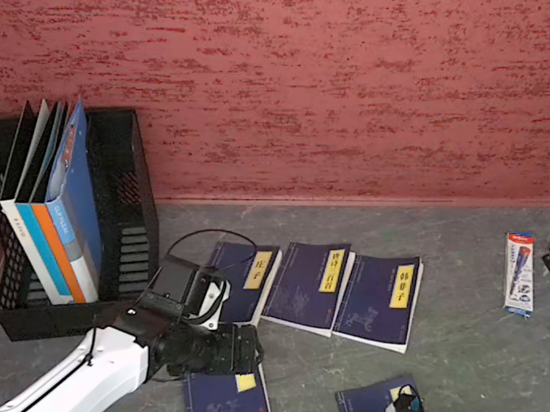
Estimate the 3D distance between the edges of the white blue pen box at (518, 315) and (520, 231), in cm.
18.7
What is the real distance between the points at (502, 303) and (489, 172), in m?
0.283
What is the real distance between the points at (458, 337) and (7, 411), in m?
0.776
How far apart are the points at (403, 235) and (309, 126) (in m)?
0.289
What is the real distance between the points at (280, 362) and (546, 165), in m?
0.679
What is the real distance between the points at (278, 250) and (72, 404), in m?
0.651
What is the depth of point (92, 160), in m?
0.965
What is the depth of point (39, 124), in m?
0.912
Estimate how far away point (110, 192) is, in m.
1.112
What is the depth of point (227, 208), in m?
1.243
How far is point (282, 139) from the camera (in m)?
1.135
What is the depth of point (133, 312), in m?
0.638
